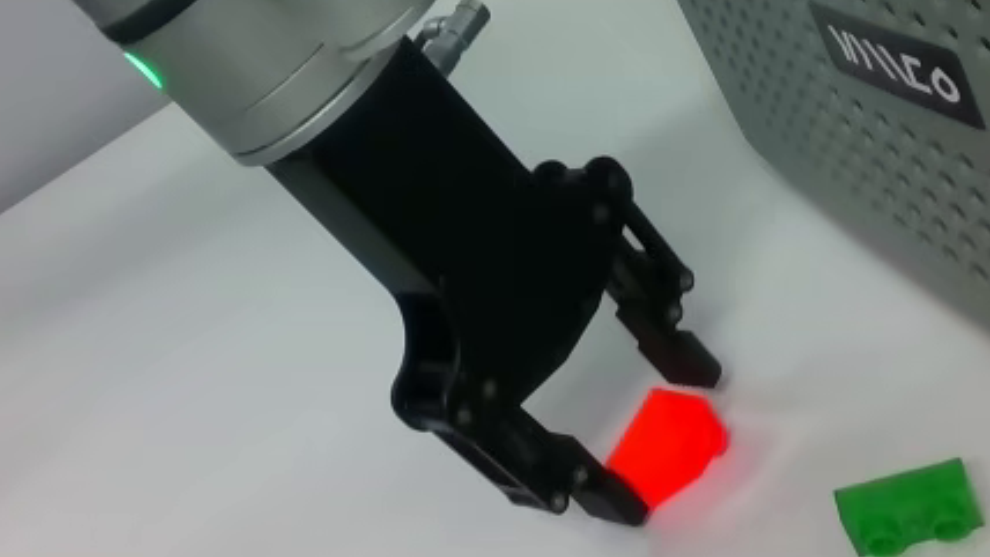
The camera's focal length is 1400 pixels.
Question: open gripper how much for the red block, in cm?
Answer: 3.3 centimeters

